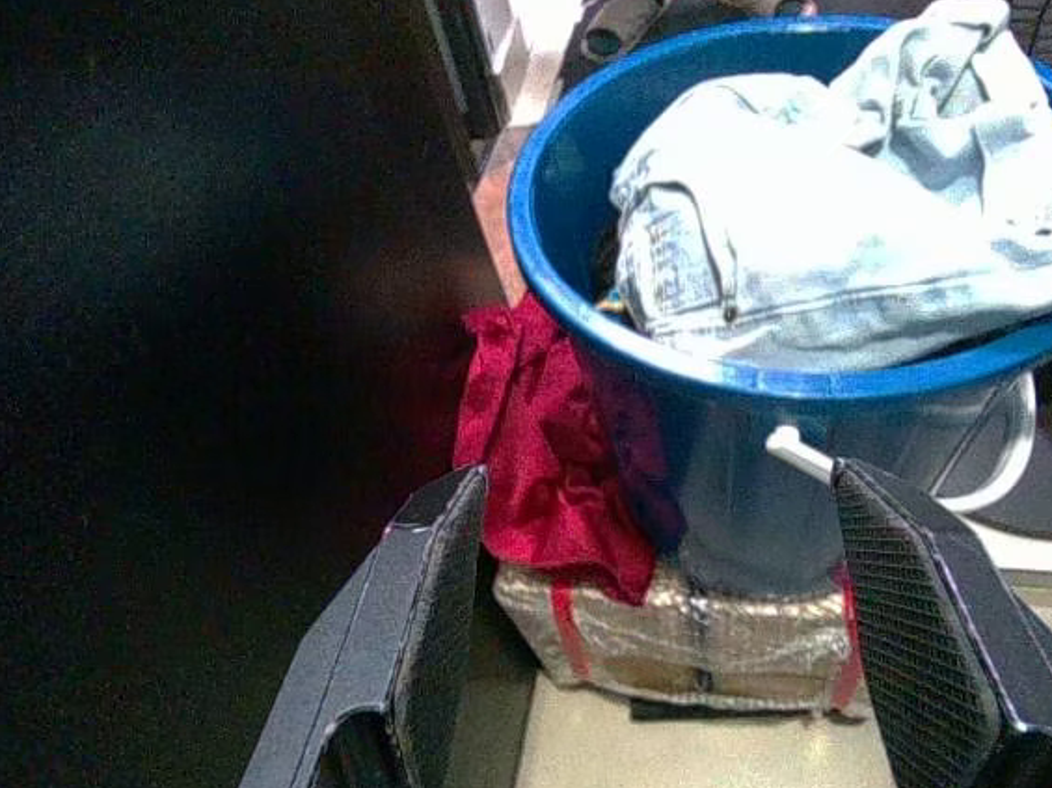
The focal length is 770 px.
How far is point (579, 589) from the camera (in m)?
0.569
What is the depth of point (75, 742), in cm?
23.8
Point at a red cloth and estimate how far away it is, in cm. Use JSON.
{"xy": [555, 516], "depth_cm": 55.0}
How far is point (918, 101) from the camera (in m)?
0.415
